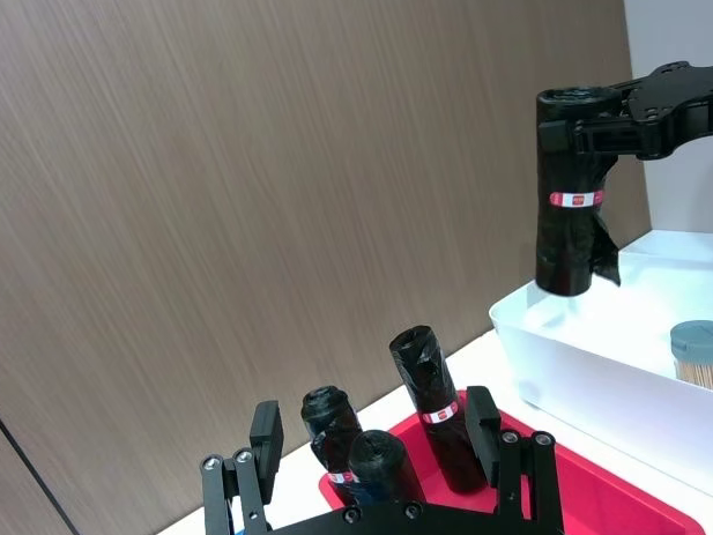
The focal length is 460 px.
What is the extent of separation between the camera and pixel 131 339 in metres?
0.478

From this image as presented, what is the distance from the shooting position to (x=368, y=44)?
0.552 m

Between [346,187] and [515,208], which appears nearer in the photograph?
[346,187]

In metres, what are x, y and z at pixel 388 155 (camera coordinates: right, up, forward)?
(0.042, 0.145, 0.586)

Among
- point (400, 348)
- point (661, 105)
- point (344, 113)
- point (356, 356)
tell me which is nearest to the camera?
point (661, 105)

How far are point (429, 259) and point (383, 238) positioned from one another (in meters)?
0.081

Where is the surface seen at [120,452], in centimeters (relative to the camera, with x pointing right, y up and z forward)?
(-25.3, -19.9, 48.8)

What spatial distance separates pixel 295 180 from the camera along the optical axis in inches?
21.09

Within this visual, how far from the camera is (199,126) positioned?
48.0 cm

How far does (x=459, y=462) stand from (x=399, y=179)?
0.347 m

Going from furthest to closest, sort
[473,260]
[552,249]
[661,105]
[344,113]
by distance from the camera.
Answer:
[473,260] → [344,113] → [552,249] → [661,105]

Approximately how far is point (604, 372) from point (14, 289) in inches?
21.41

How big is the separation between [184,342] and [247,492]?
1.280 feet

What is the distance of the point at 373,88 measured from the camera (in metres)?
0.563

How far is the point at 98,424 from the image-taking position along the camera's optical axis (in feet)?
1.557

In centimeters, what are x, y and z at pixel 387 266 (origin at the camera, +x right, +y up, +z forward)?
(4.1, 0.2, 60.8)

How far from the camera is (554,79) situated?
0.691 meters

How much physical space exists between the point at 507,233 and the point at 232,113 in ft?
1.423

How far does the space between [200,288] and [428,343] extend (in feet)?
0.853

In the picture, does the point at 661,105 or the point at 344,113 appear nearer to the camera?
the point at 661,105

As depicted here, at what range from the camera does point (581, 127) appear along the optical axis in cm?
29.4

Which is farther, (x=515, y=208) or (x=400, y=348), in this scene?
(x=515, y=208)

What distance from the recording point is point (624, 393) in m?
0.385
